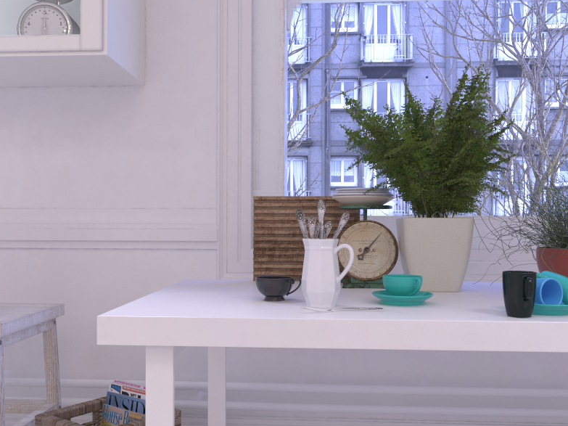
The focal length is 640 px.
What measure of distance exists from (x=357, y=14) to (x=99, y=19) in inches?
159

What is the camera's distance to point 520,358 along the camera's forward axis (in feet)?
6.73

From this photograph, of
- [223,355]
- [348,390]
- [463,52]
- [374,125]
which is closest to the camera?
[374,125]

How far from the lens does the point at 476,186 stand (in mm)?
1496

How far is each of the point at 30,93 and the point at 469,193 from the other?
58.0 inches

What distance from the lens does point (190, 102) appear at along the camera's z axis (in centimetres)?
212

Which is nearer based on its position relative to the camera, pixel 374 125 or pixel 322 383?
pixel 374 125

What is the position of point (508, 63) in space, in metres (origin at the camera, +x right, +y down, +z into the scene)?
(1.85, -1.23, 5.37)

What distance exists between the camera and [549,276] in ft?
3.88

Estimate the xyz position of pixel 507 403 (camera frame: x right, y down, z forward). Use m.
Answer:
(0.71, 0.61, 2.05)

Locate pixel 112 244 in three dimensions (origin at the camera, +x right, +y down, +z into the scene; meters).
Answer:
(-0.57, 0.10, 2.11)

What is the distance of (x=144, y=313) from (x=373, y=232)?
708mm

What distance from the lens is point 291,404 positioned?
6.63 feet

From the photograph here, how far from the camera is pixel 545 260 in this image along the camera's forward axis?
141cm

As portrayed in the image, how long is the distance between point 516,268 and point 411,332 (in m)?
1.12

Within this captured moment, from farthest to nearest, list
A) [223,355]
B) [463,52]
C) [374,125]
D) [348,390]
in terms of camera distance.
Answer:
1. [463,52]
2. [348,390]
3. [223,355]
4. [374,125]

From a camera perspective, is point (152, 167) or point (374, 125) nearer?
point (374, 125)

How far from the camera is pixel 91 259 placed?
2.13 meters

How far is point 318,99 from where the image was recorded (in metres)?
5.45

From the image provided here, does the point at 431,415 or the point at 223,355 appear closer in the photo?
the point at 223,355

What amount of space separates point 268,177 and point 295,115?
1752mm

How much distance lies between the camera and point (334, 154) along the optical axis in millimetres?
5431

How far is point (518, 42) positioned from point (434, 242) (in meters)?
4.44
